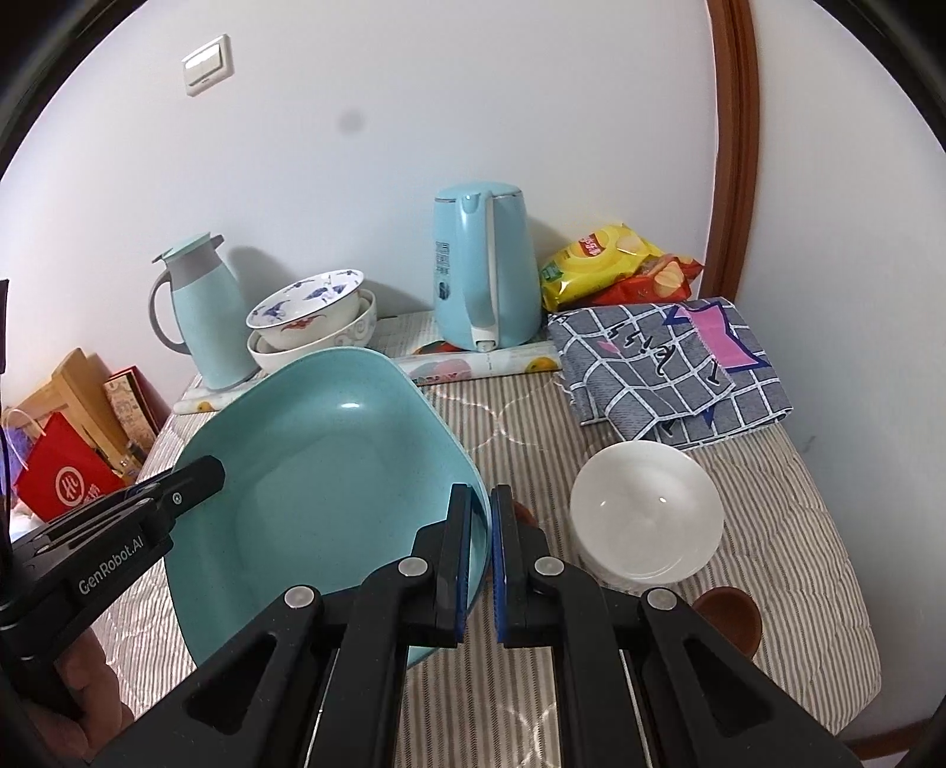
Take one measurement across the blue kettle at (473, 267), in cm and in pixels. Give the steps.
Actual size ≈ 12.5 cm
Opposite edges: (434, 269), (536, 264)
Apparent size = √((536 − 434)² + (269 − 264)²) = 102 px
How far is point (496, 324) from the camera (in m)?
0.432
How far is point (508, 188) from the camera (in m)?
0.374
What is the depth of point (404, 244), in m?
0.514
